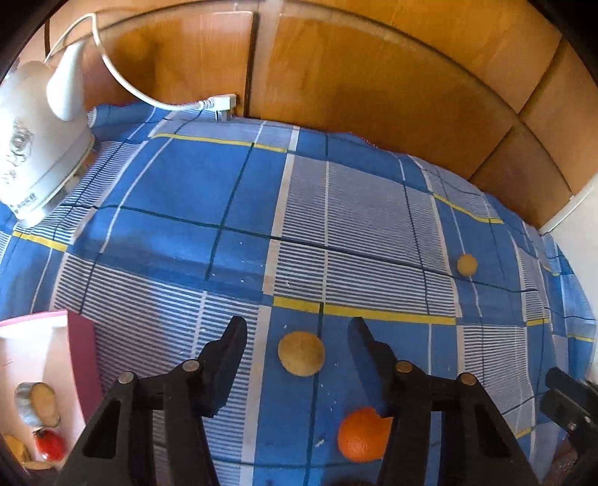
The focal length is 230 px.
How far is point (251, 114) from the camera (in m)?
0.262
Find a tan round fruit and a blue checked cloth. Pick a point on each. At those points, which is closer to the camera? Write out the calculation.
Tan round fruit: at (301, 353), depth ~ 12.1 cm
Blue checked cloth: at (224, 209), depth ~ 17.1 cm
Depths: 12.1 < 17.1
Closer: tan round fruit
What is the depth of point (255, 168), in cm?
20.0
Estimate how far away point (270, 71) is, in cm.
20.6
